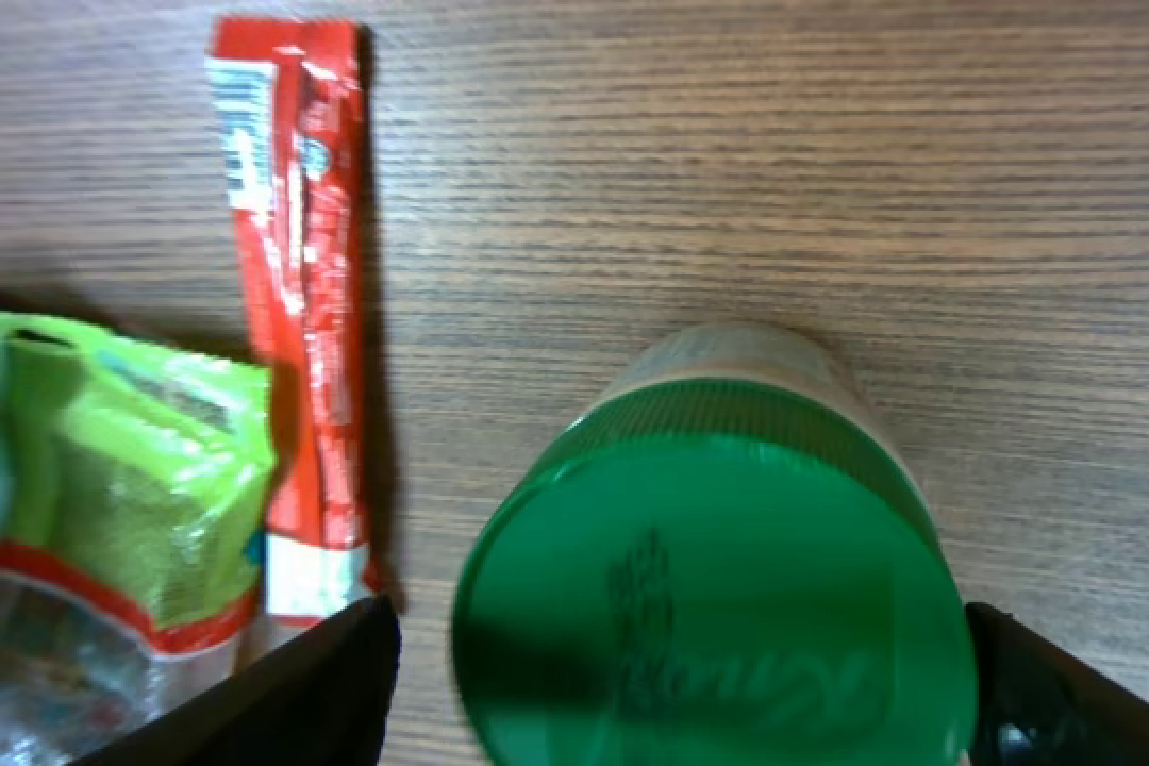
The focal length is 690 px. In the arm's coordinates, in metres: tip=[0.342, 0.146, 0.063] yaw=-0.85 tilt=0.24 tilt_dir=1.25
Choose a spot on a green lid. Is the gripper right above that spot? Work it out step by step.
Green lid: pixel (711, 613)
Spot straight below the gripper: (672, 634)
Error right in the image ≈ 0.006 m
Error up in the image ≈ 0.012 m
Image right, in the arm's axes = (cos(yaw), sin(yaw)) = (cos(-0.85), sin(-0.85)) = (0.660, -0.751)
Image up, in the arm's axes = (-sin(yaw), cos(yaw)) = (0.751, 0.660)
Move = error right × image right + error up × image up = 0.006 × (0.660, -0.751) + 0.012 × (0.751, 0.660) = (0.013, 0.003) m
New position = tip + move = (0.342, 0.146) + (0.013, 0.003) = (0.355, 0.149) m
Length of the move = √(0.013² + 0.003²) = 0.013 m
Lined up (within 0.02 m)? 0.013 < 0.02, so yes
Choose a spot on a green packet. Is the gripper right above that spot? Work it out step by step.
Green packet: pixel (135, 435)
Spot straight below the gripper: (672, 634)
Error right in the image ≈ -0.147 m
Error up in the image ≈ 0.003 m
Image right, in the arm's axes = (cos(yaw), sin(yaw)) = (cos(-0.85), sin(-0.85)) = (0.660, -0.751)
Image up, in the arm's axes = (-sin(yaw), cos(yaw)) = (0.751, 0.660)
Move = error right × image right + error up × image up = -0.147 × (0.660, -0.751) + 0.003 × (0.751, 0.660) = (-0.095, 0.112) m
New position = tip + move = (0.342, 0.146) + (-0.095, 0.112) = (0.247, 0.258) m
Length of the move = √((-0.095)² + 0.112²) = 0.147 m
Lined up (within 0.02 m)? 0.147 ≥ 0.02, so no
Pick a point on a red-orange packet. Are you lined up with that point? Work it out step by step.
Red-orange packet: pixel (286, 84)
Spot straight below the gripper: (672, 634)
Error right in the image ≈ -0.097 m
Error up in the image ≈ 0.087 m
Image right, in the arm's axes = (cos(yaw), sin(yaw)) = (cos(-0.85), sin(-0.85)) = (0.660, -0.751)
Image up, in the arm's axes = (-sin(yaw), cos(yaw)) = (0.751, 0.660)
Move = error right × image right + error up × image up = -0.097 × (0.660, -0.751) + 0.087 × (0.751, 0.660) = (0.001, 0.130) m
New position = tip + move = (0.342, 0.146) + (0.001, 0.130) = (0.343, 0.276) m
Length of the move = √(0.001² + 0.130²) = 0.130 m
Lined up (within 0.02 m)? 0.130 ≥ 0.02, so no
